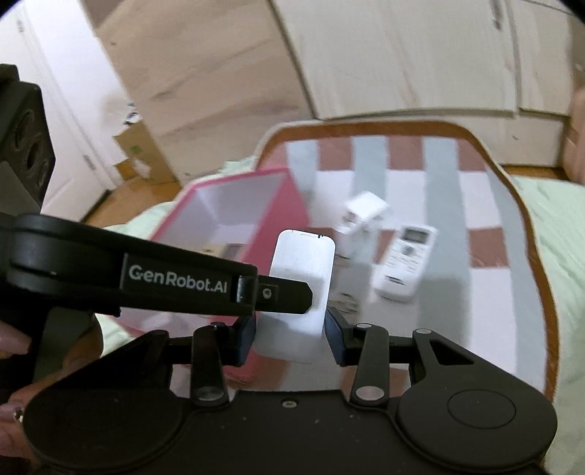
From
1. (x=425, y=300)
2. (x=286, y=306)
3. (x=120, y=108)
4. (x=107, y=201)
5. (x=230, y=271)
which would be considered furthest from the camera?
(x=107, y=201)

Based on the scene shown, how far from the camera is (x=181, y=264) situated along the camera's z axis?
7.8cm

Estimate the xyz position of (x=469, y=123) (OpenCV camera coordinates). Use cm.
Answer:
(33.0, -23.9, 37.5)

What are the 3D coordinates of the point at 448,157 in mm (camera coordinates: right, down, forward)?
(287, -174, 407)

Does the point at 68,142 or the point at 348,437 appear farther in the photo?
the point at 68,142

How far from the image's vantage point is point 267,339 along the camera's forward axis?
141mm

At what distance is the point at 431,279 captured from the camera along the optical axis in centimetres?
30.7

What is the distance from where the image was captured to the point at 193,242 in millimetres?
488

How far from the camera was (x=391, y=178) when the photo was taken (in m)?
0.450

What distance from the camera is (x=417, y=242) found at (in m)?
0.335

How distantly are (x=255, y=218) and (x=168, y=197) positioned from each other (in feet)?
1.653

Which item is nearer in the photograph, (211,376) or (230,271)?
(211,376)

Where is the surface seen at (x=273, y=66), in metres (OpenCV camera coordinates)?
(-0.029, -0.353, 0.422)

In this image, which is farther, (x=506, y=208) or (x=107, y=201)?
(x=107, y=201)

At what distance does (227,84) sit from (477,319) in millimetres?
590

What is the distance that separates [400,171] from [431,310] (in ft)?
0.901

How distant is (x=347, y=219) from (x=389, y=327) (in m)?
0.206

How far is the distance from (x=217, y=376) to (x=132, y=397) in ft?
0.076

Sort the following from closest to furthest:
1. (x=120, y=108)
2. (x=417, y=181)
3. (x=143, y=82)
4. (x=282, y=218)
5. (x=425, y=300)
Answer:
(x=425, y=300) < (x=282, y=218) < (x=417, y=181) < (x=143, y=82) < (x=120, y=108)

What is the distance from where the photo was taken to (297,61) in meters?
0.405

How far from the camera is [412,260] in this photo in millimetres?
320

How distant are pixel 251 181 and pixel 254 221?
0.093 meters

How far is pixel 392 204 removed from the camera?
424 mm
